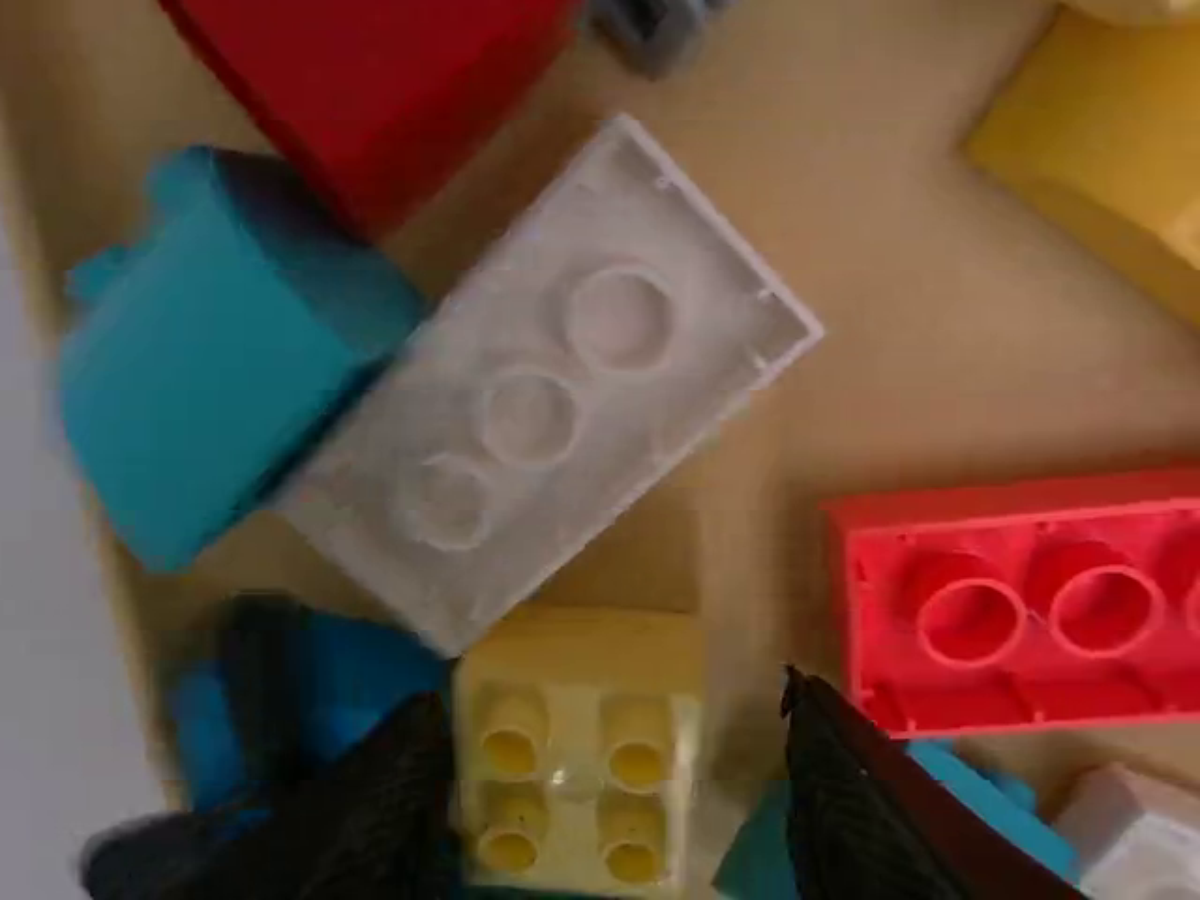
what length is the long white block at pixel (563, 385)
~65 millimeters
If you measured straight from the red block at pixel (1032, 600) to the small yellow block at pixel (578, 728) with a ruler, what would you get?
~59 millimeters
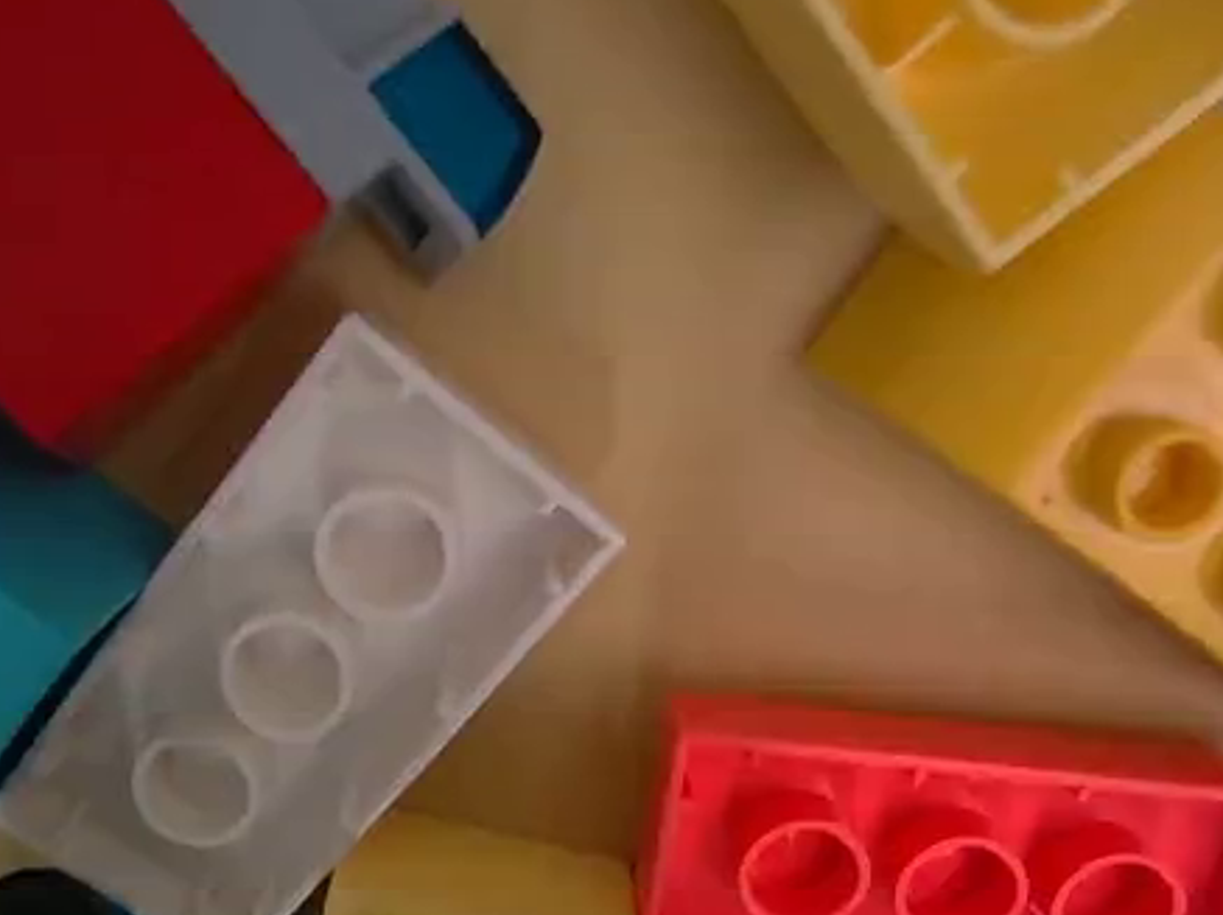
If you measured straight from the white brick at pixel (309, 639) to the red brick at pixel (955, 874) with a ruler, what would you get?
~73 millimeters
